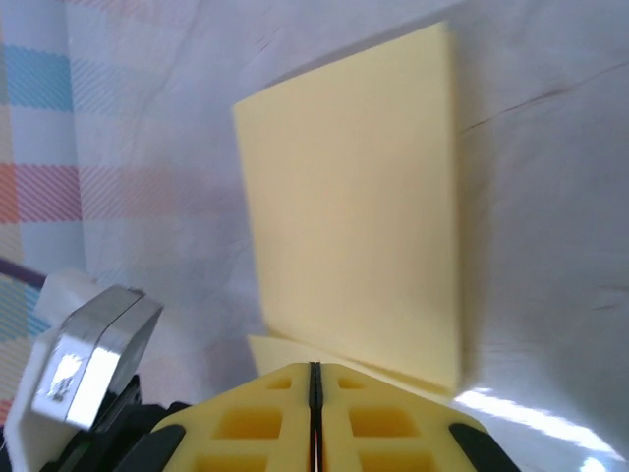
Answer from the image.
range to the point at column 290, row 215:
165 millimetres.
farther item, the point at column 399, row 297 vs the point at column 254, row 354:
The point at column 254, row 354.
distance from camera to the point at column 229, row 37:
197 millimetres.
